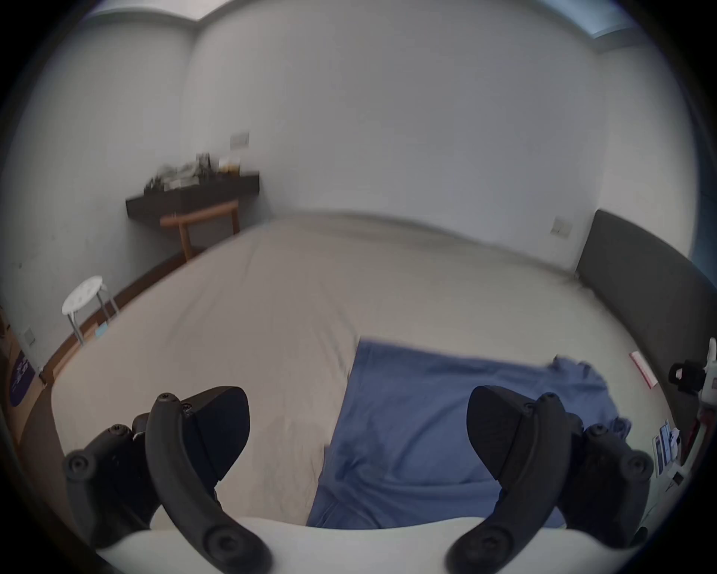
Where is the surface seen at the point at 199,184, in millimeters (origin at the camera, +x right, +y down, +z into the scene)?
(-798, -519, 782)

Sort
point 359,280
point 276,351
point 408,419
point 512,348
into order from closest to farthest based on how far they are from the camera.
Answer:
point 408,419, point 276,351, point 512,348, point 359,280

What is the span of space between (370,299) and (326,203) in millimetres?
908

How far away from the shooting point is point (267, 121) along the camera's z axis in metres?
0.99

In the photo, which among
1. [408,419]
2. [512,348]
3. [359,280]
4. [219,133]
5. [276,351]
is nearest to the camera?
[408,419]

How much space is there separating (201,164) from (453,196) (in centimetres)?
163.0

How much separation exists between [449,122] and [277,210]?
1184 millimetres

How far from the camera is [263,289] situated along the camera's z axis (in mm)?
524

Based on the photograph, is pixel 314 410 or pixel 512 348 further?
pixel 512 348

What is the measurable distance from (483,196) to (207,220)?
4.658 feet

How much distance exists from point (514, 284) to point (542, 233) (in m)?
0.69

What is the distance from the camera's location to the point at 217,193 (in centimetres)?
90.7

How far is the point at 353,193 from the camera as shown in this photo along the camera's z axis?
1.16 meters

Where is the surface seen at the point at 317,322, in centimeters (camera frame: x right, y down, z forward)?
(-8.7, 7.4, 44.4)

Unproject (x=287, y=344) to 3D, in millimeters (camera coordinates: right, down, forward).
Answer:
(-136, 109, 384)

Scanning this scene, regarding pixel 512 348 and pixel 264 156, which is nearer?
pixel 512 348

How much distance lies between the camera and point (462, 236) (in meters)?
1.14

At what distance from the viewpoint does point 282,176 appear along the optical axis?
1.18 metres

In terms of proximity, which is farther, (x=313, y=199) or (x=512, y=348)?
(x=313, y=199)

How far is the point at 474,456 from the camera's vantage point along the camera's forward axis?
0.715 ft

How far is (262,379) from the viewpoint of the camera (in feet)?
1.02

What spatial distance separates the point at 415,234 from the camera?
40.86 inches

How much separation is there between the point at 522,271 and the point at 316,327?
3.195 feet
